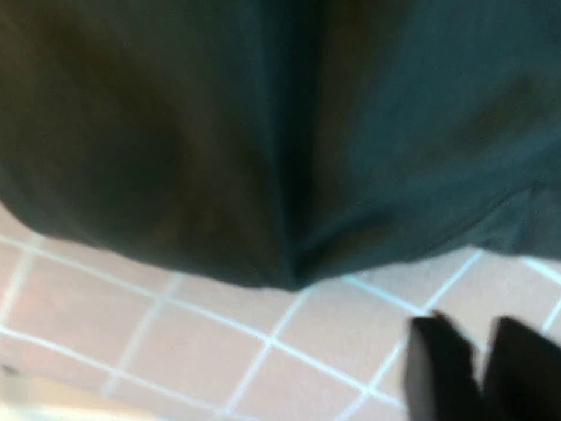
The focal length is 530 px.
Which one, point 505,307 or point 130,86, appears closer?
point 130,86

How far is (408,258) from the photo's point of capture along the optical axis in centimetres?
19.0

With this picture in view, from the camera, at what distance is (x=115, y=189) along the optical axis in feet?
0.528

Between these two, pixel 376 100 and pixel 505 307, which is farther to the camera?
pixel 505 307

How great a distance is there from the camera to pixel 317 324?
0.698 feet

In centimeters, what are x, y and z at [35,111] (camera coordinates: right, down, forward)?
(-6.9, -2.8, 14.8)

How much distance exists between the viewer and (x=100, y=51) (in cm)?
14.4

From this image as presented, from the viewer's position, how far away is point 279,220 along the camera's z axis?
16.9cm

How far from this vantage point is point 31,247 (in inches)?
6.95

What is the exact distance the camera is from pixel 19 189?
15.6cm

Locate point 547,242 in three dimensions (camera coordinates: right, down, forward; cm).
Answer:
(10.1, 1.2, 20.4)

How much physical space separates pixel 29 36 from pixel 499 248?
172mm

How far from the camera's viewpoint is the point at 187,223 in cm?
16.8

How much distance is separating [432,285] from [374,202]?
5.6 centimetres

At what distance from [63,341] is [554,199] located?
0.188m

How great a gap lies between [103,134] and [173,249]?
0.042 m

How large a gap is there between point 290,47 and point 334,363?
13.6 cm

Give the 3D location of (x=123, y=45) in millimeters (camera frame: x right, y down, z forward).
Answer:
(-42, -44, 142)

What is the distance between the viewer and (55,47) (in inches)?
5.62

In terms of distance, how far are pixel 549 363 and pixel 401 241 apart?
0.093 meters
